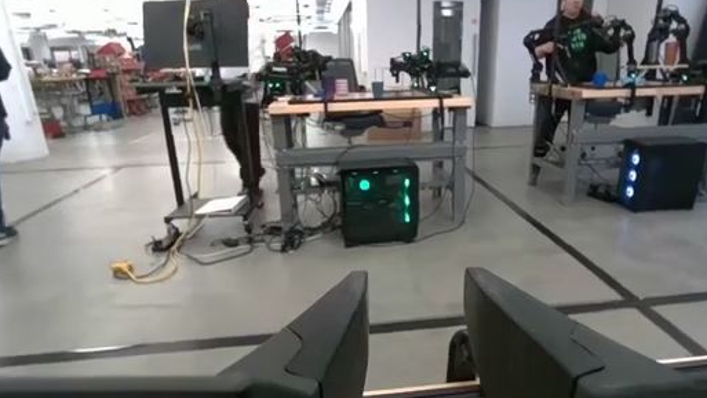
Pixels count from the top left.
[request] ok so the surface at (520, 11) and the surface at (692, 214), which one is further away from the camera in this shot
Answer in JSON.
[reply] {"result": "surface at (520, 11)"}
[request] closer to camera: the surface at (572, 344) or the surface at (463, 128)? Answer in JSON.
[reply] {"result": "surface at (572, 344)"}
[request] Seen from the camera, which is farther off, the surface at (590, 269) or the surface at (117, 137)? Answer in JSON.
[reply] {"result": "surface at (117, 137)"}
